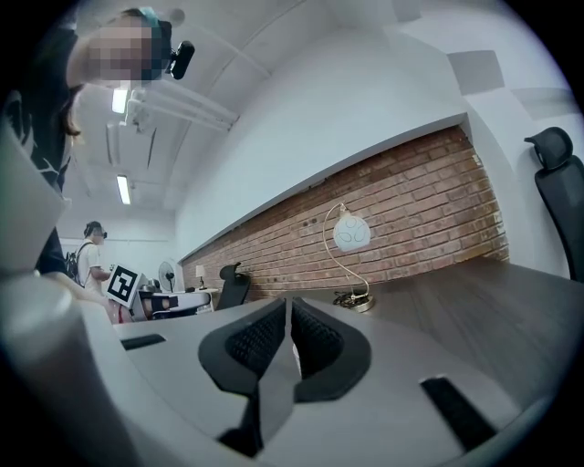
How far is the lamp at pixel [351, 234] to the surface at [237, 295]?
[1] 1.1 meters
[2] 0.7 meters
[1]
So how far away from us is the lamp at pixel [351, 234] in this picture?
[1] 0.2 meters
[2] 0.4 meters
[2]
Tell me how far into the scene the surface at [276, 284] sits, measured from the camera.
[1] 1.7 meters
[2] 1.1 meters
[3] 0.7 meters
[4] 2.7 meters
[2]
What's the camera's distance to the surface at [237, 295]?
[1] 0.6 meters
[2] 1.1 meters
[2]
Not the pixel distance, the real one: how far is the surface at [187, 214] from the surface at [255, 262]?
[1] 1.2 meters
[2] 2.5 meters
[2]
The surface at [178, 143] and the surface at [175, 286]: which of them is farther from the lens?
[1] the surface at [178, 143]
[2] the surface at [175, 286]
[2]
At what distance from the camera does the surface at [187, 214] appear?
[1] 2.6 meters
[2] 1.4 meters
[1]
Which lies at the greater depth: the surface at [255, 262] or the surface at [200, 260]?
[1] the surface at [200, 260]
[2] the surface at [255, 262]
[1]
